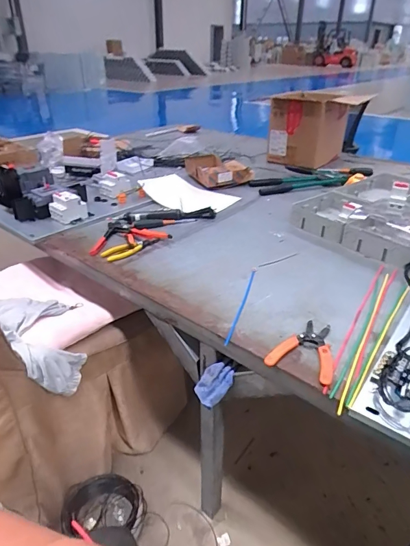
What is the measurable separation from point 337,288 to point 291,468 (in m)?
0.619

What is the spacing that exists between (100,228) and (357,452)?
1.007 metres

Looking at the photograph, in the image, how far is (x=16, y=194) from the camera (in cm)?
109.3

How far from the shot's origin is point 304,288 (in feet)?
2.734

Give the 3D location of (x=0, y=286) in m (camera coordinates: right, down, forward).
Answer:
(-0.562, 0.038, 1.075)

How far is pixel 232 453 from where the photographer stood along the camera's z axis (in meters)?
1.143

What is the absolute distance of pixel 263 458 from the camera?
3.820 ft

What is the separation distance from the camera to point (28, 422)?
84.9 centimetres

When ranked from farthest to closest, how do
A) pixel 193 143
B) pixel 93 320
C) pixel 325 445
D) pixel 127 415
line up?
pixel 193 143 → pixel 325 445 → pixel 127 415 → pixel 93 320

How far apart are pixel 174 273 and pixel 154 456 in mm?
632

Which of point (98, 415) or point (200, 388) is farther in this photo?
point (98, 415)

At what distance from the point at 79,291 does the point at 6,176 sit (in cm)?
38.1

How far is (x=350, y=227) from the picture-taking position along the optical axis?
1.005 metres

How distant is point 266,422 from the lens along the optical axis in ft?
4.136

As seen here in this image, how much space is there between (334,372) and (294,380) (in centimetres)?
6.4

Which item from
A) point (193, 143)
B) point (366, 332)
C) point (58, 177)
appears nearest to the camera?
point (366, 332)

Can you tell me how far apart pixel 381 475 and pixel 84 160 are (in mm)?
1385

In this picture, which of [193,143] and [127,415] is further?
[193,143]

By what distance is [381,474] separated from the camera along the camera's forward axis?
1.134 m

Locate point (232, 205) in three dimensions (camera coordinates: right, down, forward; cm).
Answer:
(8.7, -21.4, 123.8)

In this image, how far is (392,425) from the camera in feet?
1.762

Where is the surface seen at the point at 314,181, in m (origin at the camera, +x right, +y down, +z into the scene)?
(0.394, -0.328, 1.411)
